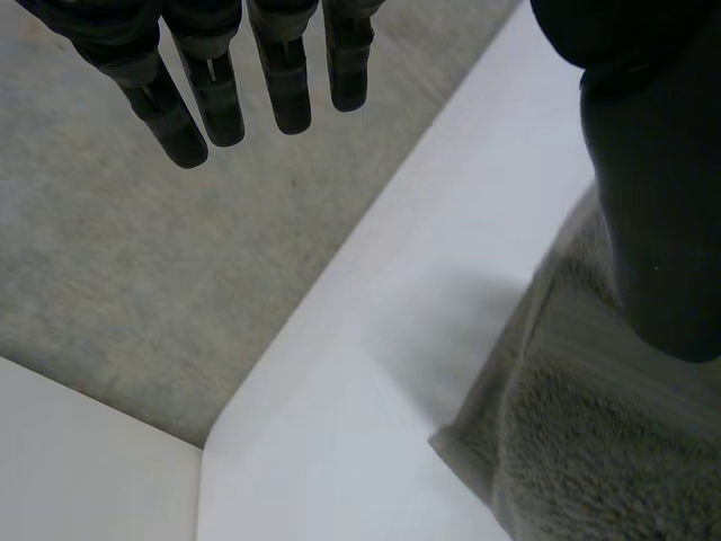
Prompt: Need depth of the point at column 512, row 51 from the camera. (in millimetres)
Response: approximately 498 millimetres

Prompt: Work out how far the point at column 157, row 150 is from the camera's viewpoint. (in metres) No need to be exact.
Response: approximately 0.50 metres

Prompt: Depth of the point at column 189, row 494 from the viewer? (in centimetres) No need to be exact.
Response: approximately 48 centimetres

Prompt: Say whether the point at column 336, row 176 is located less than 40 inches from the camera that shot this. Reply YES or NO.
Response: YES

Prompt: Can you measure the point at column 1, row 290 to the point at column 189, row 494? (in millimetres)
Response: approximately 306 millimetres

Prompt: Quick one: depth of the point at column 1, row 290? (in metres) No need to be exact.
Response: approximately 0.48 metres

